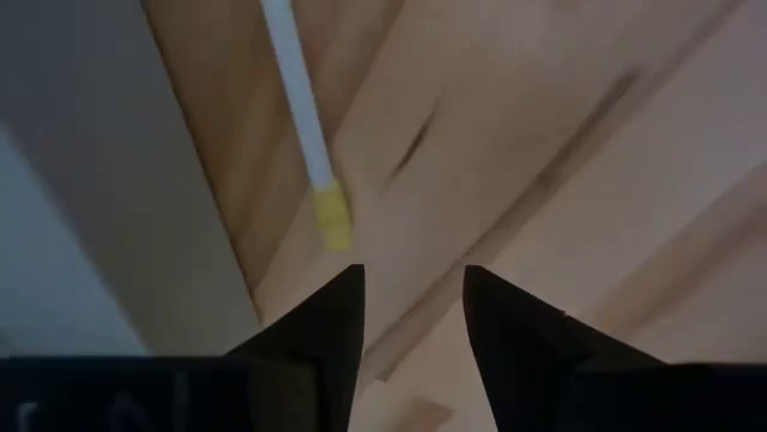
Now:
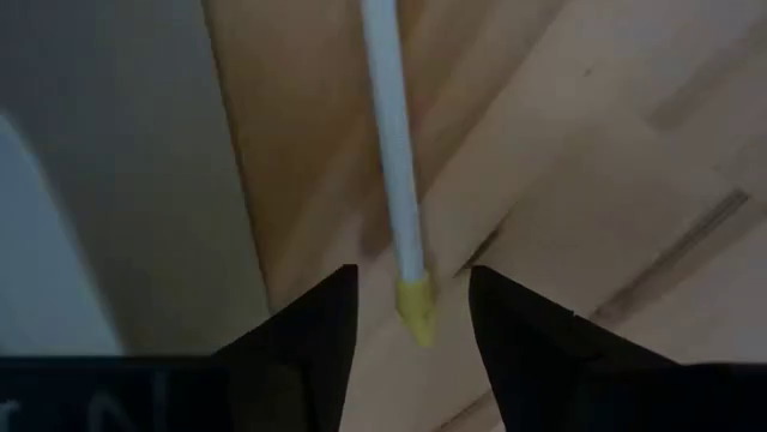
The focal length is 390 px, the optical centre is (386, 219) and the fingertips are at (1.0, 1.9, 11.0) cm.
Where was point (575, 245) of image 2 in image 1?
[496, 136]
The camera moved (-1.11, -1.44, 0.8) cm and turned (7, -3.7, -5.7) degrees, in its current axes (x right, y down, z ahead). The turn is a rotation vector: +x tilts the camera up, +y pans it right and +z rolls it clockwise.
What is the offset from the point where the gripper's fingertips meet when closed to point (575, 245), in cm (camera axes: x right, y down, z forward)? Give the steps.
In image 1: (496, 136)
Lens distortion: small
Corrected for the turn = (496, 136) rotated by (-7, 3.7, 5.7) degrees = (527, 196)
Shift in y = 196 − 245 = -49 px
Pixels from centre = 196 − 219 = -23 px
Depth = (focal length × move down − pixels from centre × move ahead) / shift = (390 × (-1.44) − (-23) × 0.8) / (-49) = (-561.6 − (-18.4)) / (-49) = -543.2 / (-49) = 11.1 cm
Right of the camera = (x − centre x) × depth / focal length = (575 − 386) × 11.1 / 390 = 5.4 cm
Down from the camera = (y − centre y) × depth / focal length = (245 − 219) × 11.1 / 390 = 0.7 cm
From the fingertips = (right, down, depth) − fingertips = (5.4, 0.7, 11.1) − (1.0, 1.9, 11.0) = (4.4, -1.2, 0.1) cm
Would closing now pinch that exact spot? maybe
